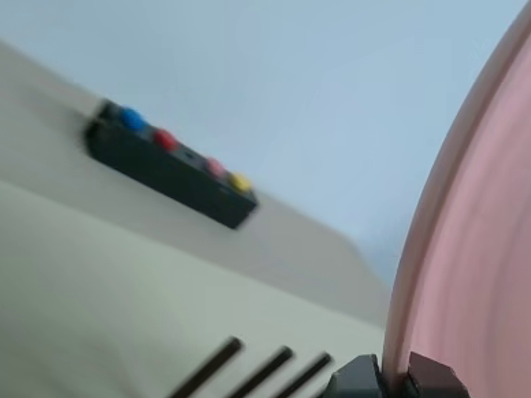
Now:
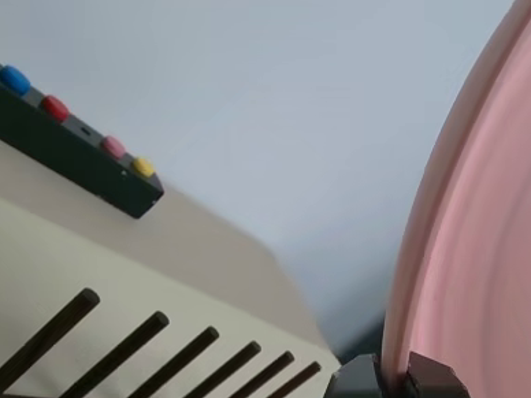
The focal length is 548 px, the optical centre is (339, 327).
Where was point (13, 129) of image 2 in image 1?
[130, 161]
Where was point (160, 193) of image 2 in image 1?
[255, 205]
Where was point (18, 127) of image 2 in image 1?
[134, 159]
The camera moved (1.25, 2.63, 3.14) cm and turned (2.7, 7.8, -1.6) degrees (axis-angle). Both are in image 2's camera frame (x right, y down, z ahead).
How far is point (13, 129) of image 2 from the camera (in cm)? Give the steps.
Match in image 1: (130, 161)
Lens distortion: too large to triangulate
Depth by eye ≈ 42.8 cm
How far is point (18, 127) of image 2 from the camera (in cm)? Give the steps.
Match in image 1: (134, 159)
Lens distortion: too large to triangulate
Depth by eye ≈ 43.0 cm
